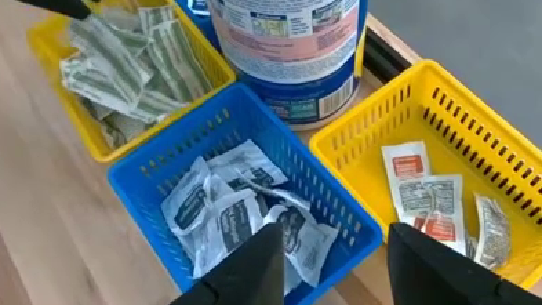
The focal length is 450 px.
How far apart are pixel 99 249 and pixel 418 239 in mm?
300

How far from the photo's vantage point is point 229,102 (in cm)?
32.5

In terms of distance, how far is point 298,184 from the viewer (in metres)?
0.322

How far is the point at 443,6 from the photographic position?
1.538m

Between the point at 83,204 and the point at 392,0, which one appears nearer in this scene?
the point at 83,204

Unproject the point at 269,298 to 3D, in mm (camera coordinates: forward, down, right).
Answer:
(80, 26, 0)

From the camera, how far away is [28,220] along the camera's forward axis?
1.171 ft

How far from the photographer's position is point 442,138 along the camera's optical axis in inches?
13.27

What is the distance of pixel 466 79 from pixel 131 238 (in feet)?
4.285

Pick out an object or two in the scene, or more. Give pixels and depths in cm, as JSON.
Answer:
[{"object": "yellow bin", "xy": [539, 177], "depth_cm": 27.6}]

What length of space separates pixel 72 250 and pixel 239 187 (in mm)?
137

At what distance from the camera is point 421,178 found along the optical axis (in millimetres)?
323

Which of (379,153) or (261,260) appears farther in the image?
(379,153)

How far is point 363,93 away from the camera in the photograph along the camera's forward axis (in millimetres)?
370

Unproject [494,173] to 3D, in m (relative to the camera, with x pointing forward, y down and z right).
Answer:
(0.308, 0.015, 0.160)

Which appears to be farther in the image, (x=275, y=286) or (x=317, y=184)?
(x=317, y=184)

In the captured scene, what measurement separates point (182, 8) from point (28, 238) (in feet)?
0.706

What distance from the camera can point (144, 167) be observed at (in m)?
0.317
